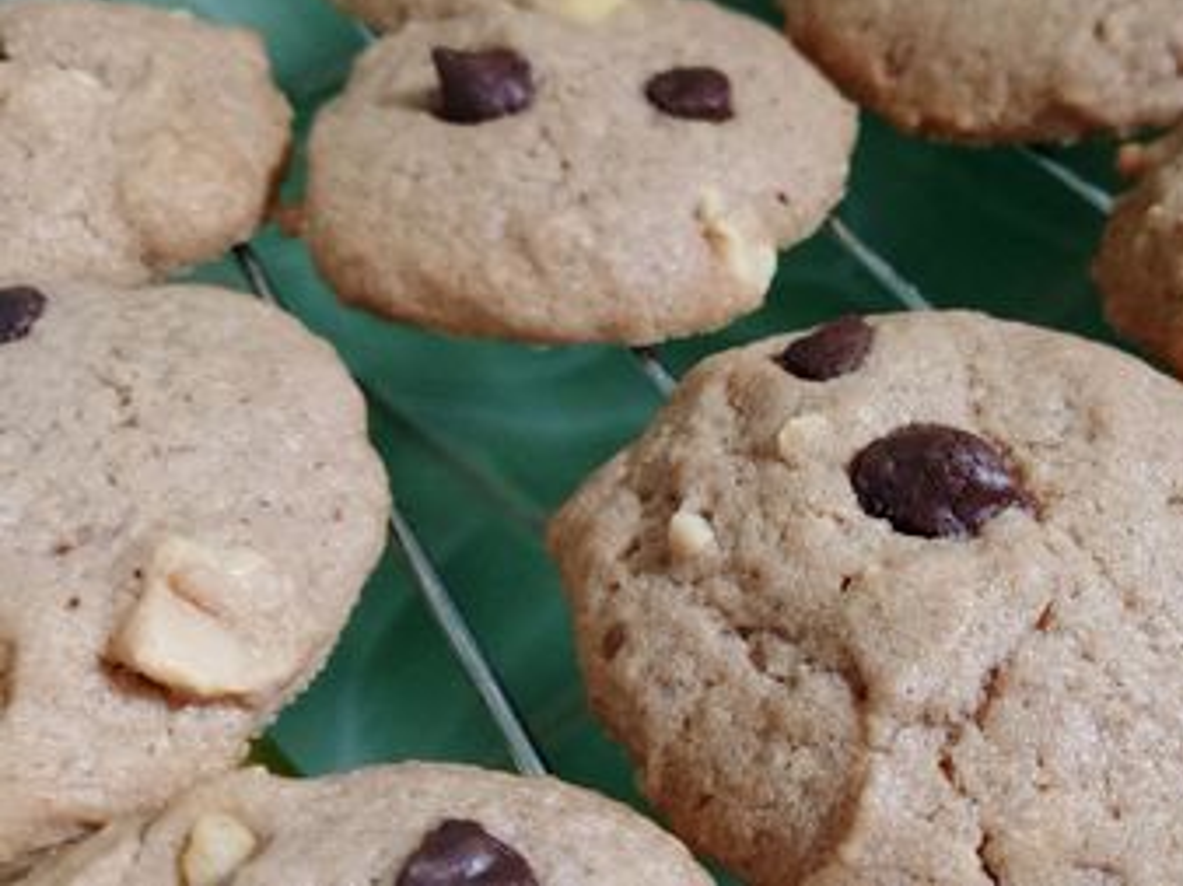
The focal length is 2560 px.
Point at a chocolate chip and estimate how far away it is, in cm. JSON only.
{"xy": [936, 481], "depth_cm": 18.1}
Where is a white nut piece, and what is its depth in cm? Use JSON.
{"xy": [211, 621], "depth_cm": 17.6}
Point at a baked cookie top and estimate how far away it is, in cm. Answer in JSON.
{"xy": [383, 835], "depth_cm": 16.1}
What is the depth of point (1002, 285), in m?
0.271
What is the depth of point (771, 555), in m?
0.180
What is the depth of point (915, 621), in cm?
17.4
